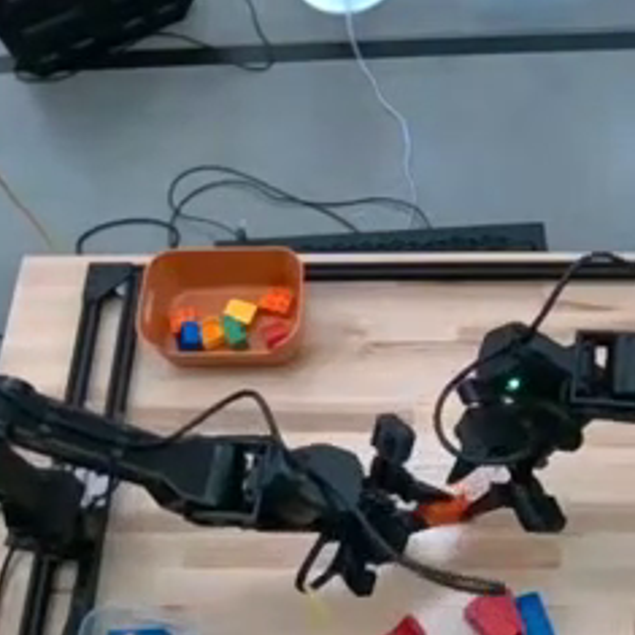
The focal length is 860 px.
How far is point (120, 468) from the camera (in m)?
0.717
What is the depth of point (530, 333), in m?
0.765
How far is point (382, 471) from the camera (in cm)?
84.5
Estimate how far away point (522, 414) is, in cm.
84.3
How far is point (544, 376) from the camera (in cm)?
77.8
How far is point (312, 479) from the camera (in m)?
0.727
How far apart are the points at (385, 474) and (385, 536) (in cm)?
8.6
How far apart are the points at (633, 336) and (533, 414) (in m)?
0.126
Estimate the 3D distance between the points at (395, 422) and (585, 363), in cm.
18.8
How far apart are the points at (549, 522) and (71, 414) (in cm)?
43.7
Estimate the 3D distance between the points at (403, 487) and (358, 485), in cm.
4.7
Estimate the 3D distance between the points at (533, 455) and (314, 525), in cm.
22.2
